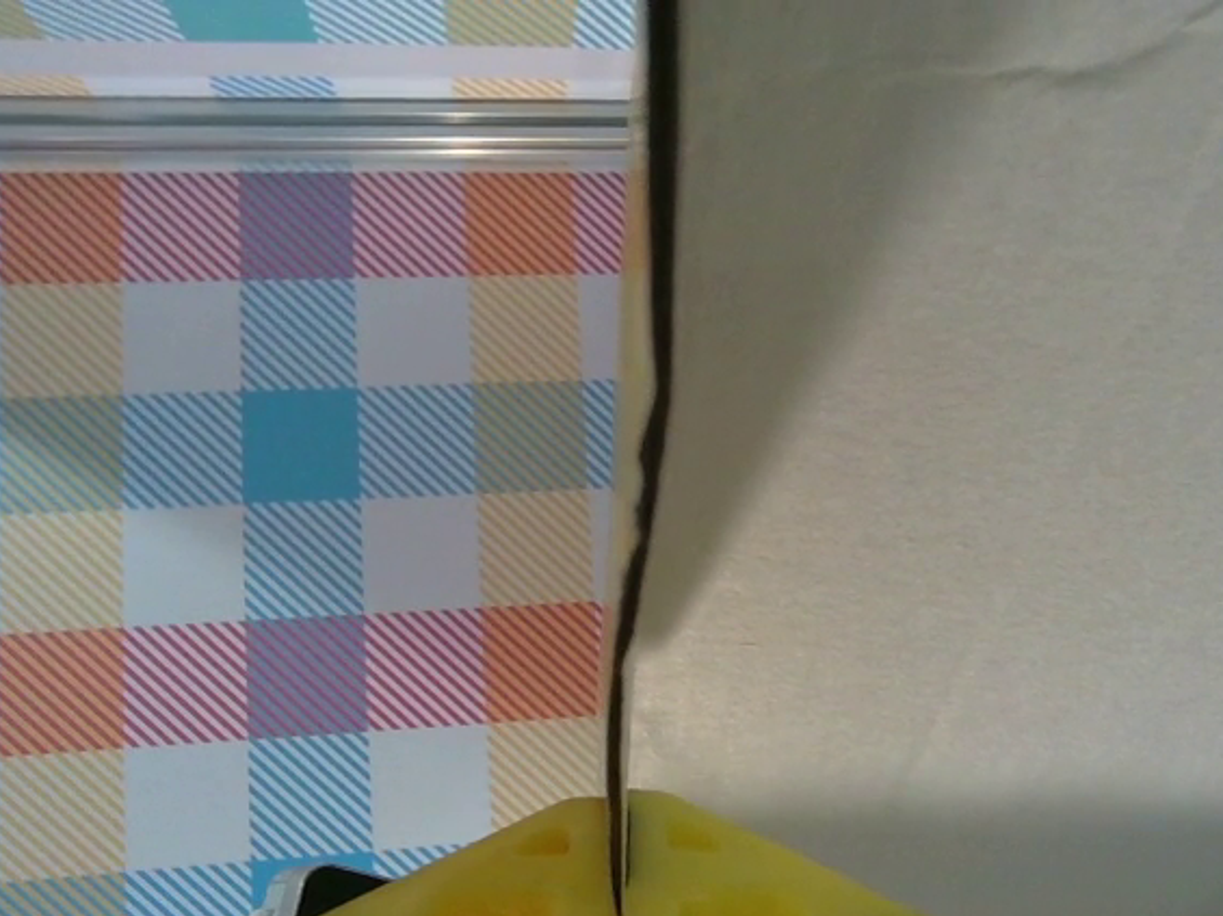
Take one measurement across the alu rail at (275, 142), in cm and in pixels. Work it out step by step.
Actual size ≈ 5.1 cm
Edge pixels: (275, 98), (275, 169)
Size in pixels = 169 - 98 = 71 px
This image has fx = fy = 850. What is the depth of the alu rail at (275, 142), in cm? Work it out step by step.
Distance from the camera = focal length · actual size / size in pixels = 850 · 5.1 / 71 = 61.1 cm
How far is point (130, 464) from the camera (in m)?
0.630
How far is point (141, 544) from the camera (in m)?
0.626
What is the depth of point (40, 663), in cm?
61.1
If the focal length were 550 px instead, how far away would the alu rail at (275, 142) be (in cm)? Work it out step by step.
Distance from the camera = focal length · actual size / size in pixels = 550 · 5.1 / 71 = 39.5 cm
